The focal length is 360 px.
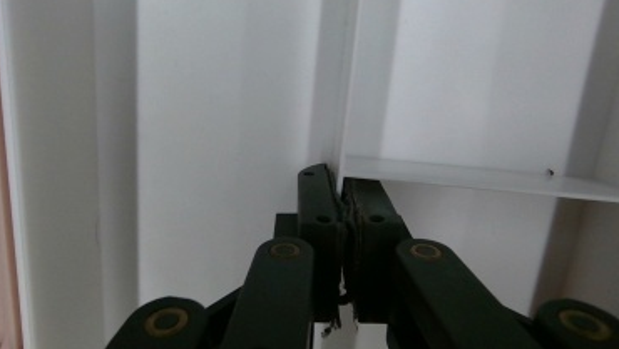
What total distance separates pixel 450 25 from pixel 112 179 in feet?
0.520

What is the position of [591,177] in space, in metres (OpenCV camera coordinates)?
(0.122, 0.001, 0.157)

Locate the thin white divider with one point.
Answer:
(338, 77)

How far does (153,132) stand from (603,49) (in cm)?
18.8

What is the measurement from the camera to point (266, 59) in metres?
0.151

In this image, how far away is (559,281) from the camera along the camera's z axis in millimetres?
167

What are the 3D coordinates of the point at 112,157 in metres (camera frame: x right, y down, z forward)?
(-0.090, -0.008, 0.164)

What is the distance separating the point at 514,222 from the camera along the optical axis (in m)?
0.163

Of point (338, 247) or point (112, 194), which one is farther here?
point (112, 194)

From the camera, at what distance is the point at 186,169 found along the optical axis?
6.51 inches

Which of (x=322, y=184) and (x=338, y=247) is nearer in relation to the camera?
(x=338, y=247)

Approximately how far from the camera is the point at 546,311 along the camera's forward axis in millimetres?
60

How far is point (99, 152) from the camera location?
163mm

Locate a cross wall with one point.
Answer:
(492, 179)

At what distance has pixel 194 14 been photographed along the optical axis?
0.148 metres

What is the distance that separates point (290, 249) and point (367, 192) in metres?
0.031

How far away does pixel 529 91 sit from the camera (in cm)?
14.8

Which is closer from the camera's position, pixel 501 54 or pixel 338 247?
pixel 338 247

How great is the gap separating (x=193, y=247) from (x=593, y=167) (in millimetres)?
182
